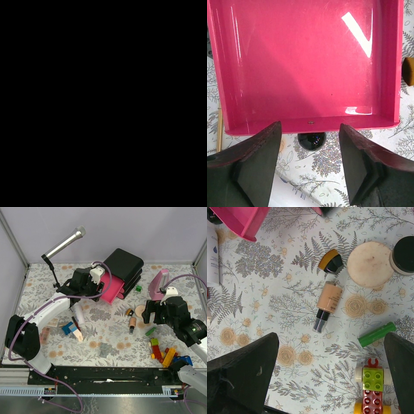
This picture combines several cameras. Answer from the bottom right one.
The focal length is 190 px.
<question>Along the gripper's pointing direction, how far is the fingertip plane from the green stick at (x=377, y=334)? Roughly is fine. Reply in plain English.</question>
<answer>10 cm ahead.</answer>
<question>Along the gripper's pointing direction, how far is the fingertip plane from the round beige puff at (x=370, y=264)? Roughly is fine. Reply in plain English.</question>
<answer>21 cm ahead.</answer>
<question>Along the gripper's pointing direction, how far is the fingertip plane from the short brush at (x=331, y=261)? Roughly is fine. Reply in plain English.</question>
<answer>22 cm ahead.</answer>
<question>Along the gripper's pointing direction, how far is the fingertip plane from the black-lidded jar at (x=409, y=254)? Roughly is fine. Reply in plain English.</question>
<answer>19 cm ahead.</answer>
